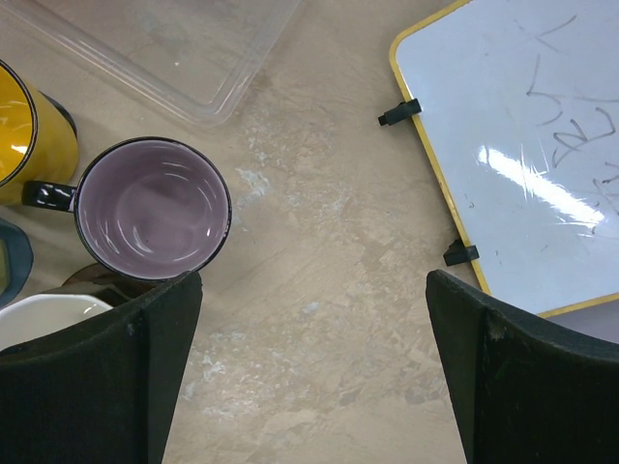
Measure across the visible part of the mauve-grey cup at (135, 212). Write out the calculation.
Physical size ~ 8.7 cm
Endpoints: (78, 231), (224, 185)
Apparent size = sqrt((224 - 78)**2 + (231 - 185)**2) = 153 px
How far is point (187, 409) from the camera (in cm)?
32.6
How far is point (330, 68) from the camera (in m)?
0.35
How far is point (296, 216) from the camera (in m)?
0.35
